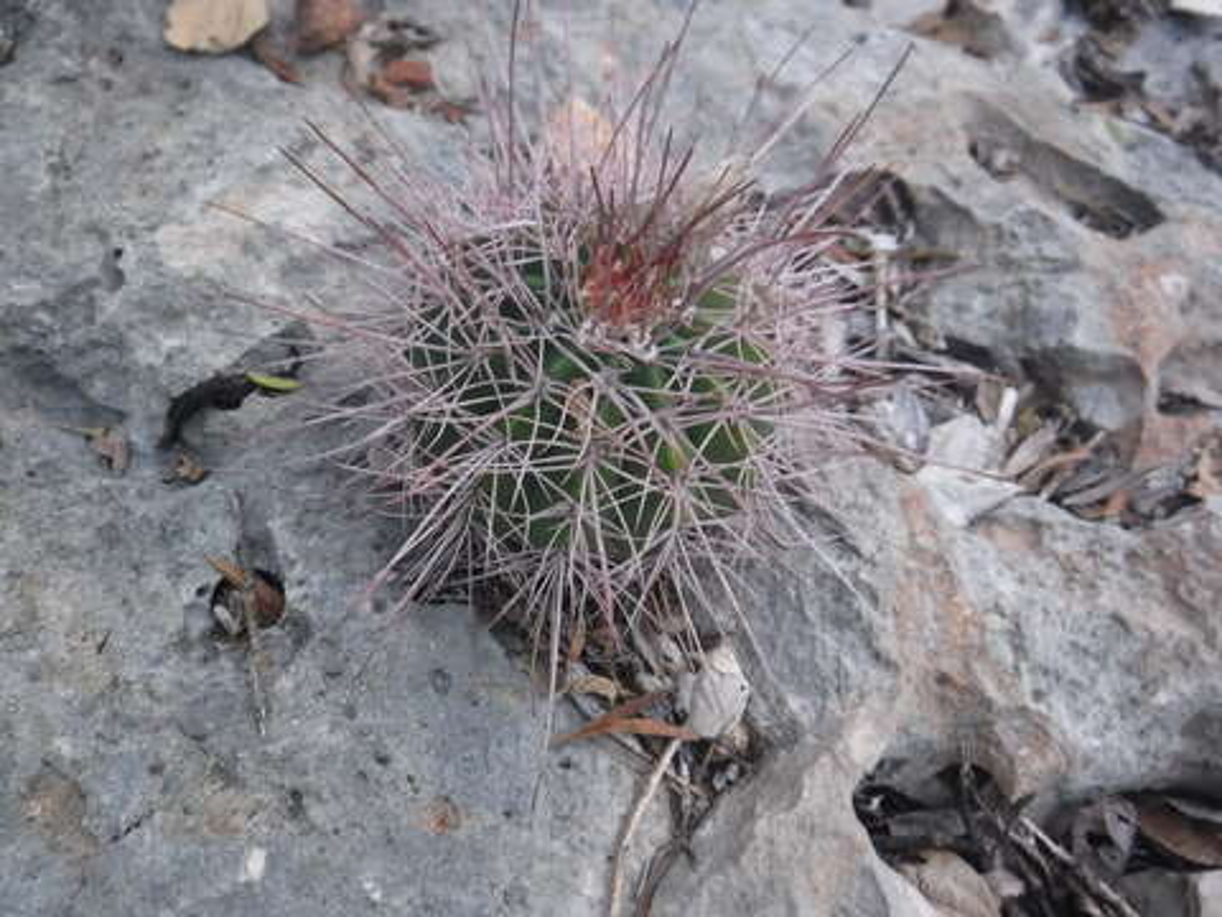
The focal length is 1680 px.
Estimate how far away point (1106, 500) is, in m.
0.575
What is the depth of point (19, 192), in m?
0.512
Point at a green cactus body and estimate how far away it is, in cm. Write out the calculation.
Pixel: (591, 426)
Edge pixels: (411, 362), (754, 447)
Apparent span = sqrt((754 - 411)**2 + (447 - 362)**2) = 353 px
Actual span ~ 9.0 cm
Distance from the camera = focal length * actual span / apparent span = 1680 * 9.0 / 353 = 42.8 cm
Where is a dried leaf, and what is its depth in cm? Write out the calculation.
Pixel: (627, 722)
Edge pixels: (553, 739), (693, 732)
Apparent span = sqrt((693 - 553)**2 + (739 - 732)**2) = 140 px
Actual span ~ 3.8 cm
Distance from the camera = focal length * actual span / apparent span = 1680 * 3.8 / 140 = 45.6 cm
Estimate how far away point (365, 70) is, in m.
0.596
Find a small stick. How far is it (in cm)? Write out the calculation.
Pixel: (255, 658)
Edge pixels: (248, 574), (263, 737)
Apparent span = sqrt((263 - 248)**2 + (737 - 574)**2) = 164 px
Actual span ~ 4.2 cm
Distance from the camera = focal length * actual span / apparent span = 1680 * 4.2 / 164 = 43.0 cm
